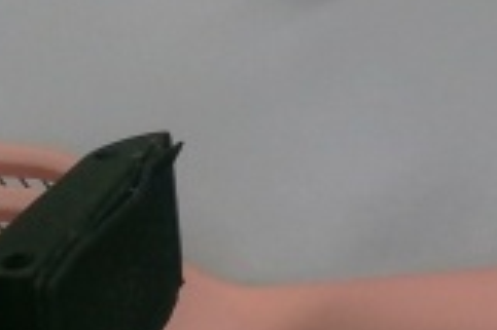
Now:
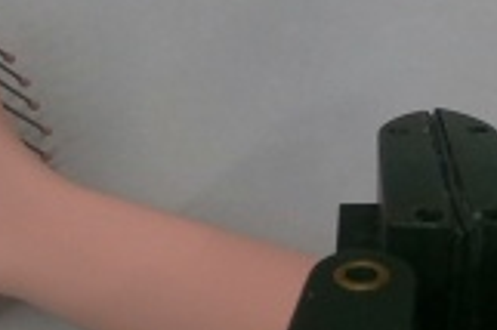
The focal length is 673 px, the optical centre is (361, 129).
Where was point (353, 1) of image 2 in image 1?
[453, 208]
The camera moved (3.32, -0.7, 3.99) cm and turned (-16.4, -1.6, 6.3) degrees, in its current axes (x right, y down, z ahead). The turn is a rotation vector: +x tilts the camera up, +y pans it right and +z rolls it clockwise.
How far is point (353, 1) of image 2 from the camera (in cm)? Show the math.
In image 1: (453, 208)
Lens distortion: small
Corrected for the turn = (453, 208) rotated by (16.4, 1.6, -6.3) degrees = (471, 2)
Parallax in x = 471 − 353 = 118 px
Pixels from centre = 471 − 361 = 110 px
Depth = (focal length × move right − pixels from centre × move ahead) / parallax = (673 × 3.32 − 110 × 3.99) / 118 = (2234.36 − 438.9) / 118 = 1795.46 / 118 = 15.2 cm
